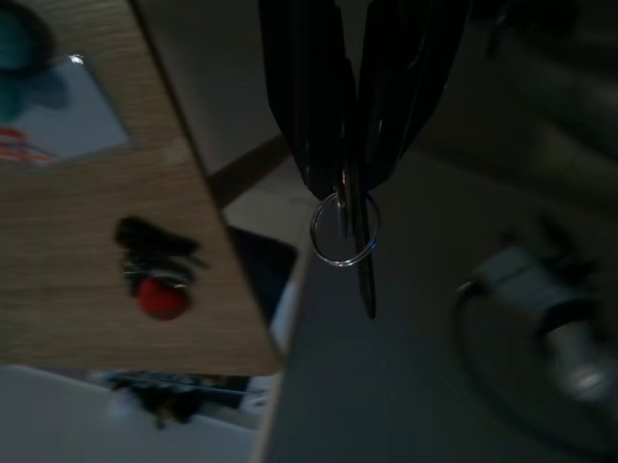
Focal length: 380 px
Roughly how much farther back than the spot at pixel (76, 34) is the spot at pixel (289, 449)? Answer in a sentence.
The spot at pixel (289, 449) is 21.3 cm farther back.
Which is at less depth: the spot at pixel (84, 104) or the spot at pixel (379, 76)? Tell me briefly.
Closer: the spot at pixel (379, 76)
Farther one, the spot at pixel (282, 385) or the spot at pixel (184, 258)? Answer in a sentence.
It would be the spot at pixel (282, 385).
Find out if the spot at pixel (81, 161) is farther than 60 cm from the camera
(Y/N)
N
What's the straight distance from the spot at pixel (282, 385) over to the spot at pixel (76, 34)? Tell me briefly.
Roughly 40.4 cm.
